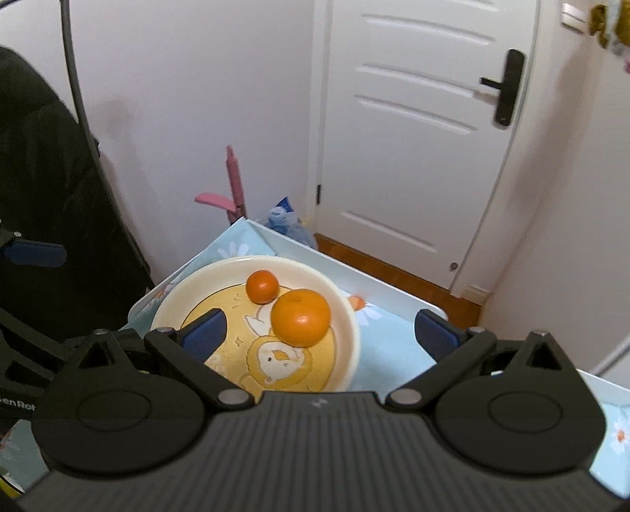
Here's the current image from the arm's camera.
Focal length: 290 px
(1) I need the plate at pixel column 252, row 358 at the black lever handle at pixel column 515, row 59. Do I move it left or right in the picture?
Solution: Right.
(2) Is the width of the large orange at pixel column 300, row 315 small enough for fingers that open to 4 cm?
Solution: No.
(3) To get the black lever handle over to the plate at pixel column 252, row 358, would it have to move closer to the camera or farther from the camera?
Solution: Closer.
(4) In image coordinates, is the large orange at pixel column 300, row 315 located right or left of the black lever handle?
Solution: Left.
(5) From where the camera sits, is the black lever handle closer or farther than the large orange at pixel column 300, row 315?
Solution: Farther.
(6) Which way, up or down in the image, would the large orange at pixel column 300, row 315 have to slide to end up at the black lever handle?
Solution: Up.
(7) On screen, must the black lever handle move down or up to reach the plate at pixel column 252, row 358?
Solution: Down.
